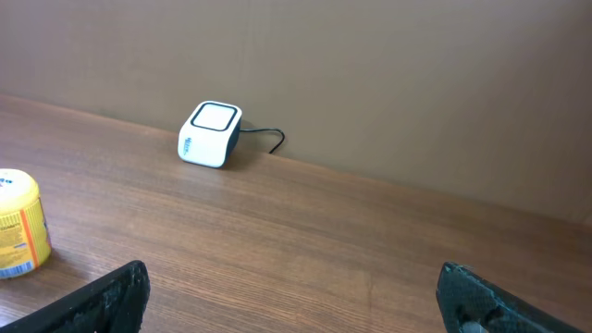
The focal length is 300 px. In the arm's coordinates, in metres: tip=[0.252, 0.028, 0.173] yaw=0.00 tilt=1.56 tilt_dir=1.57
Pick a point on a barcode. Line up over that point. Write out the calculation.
Barcode: at (19, 269)
Going straight down, the gripper lands: below the image
Offset right in the image ≈ -0.229 m
Offset up in the image ≈ 0.137 m
Image right, in the arm's axes = (cos(yaw), sin(yaw)) = (cos(0.00), sin(0.00)) = (1.000, 0.000)
Image up, in the arm's axes = (-sin(yaw), cos(yaw)) = (0.000, 1.000)
Move = offset right × image right + offset up × image up = -0.229 × (1.000, 0.000) + 0.137 × (0.000, 1.000) = (-0.229, 0.137) m
Target = tip + move = (0.252, 0.028) + (-0.229, 0.137) = (0.023, 0.165) m
Length of the move = √((-0.229)² + 0.137²) = 0.267 m
Lined up before the move (within 0.02 m)? 0.267 ≥ 0.02, so no
